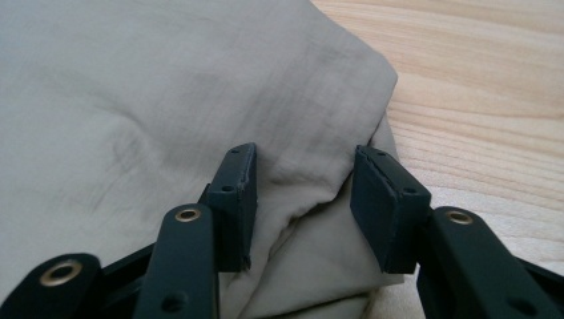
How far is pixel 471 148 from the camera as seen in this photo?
0.406ft

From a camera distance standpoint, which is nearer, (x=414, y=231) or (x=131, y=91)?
(x=414, y=231)

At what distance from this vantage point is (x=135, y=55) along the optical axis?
162mm

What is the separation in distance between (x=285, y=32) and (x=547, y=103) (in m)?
0.13

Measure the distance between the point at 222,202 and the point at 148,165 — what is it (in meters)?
0.06

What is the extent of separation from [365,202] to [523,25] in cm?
15.2

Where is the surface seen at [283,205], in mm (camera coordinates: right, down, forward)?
(1, 15, 97)

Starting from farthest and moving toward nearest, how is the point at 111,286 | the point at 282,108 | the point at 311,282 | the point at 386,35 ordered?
the point at 386,35 > the point at 282,108 > the point at 311,282 > the point at 111,286

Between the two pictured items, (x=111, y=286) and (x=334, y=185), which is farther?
(x=334, y=185)

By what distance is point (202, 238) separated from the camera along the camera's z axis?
0.06 metres

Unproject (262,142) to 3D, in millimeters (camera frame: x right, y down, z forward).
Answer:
(-7, -6, 108)

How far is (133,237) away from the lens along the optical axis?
9.8cm

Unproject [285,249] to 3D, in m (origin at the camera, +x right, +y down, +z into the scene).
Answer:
(0.001, 0.029, 0.092)

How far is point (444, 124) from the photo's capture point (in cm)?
13.1

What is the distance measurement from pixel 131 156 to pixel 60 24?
0.13 m

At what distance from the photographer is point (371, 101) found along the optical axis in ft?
0.38

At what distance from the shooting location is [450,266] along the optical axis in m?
0.06

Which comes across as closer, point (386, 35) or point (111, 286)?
point (111, 286)

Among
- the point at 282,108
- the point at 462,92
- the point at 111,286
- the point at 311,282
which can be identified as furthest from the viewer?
the point at 462,92

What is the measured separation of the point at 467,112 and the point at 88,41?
0.21 meters

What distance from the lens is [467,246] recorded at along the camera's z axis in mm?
59

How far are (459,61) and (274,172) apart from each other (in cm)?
11.9

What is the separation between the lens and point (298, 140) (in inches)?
4.20
